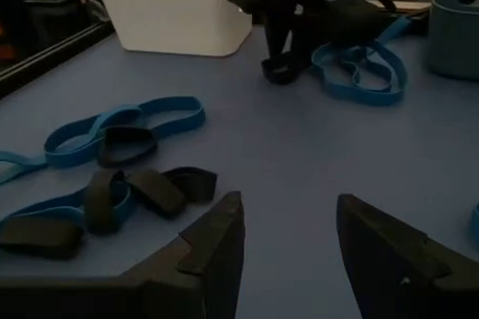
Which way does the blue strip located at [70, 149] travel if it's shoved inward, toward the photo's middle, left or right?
Right.

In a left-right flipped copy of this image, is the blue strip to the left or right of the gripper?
Right.

